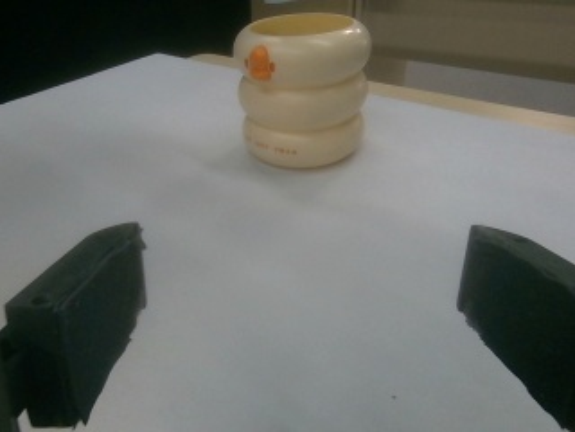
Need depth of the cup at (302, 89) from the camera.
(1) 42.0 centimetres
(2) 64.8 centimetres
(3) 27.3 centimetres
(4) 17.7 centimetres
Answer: (3)
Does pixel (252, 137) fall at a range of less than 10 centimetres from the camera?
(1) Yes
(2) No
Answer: (2)
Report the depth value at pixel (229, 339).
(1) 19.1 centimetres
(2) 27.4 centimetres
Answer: (1)
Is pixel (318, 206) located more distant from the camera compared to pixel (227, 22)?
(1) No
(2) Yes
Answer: (1)
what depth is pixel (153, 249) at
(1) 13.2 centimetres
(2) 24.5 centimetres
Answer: (2)
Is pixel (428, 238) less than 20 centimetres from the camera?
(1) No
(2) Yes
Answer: (1)
